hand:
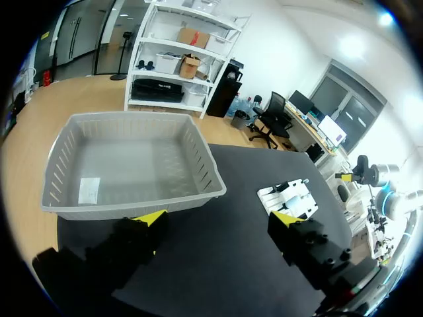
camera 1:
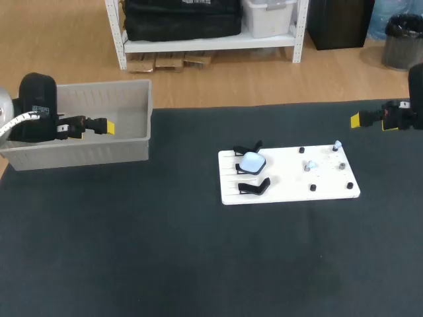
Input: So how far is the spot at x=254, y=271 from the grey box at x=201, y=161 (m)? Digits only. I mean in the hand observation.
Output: 0.26
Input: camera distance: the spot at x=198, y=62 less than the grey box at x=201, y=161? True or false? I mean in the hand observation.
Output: false
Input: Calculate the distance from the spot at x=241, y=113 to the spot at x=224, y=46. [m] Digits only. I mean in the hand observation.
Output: 1.14
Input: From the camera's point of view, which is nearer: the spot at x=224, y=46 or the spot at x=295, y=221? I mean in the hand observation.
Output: spot at x=295, y=221
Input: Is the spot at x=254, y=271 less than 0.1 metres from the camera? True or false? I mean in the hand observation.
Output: false
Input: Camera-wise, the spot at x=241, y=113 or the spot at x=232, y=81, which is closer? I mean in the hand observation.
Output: spot at x=232, y=81
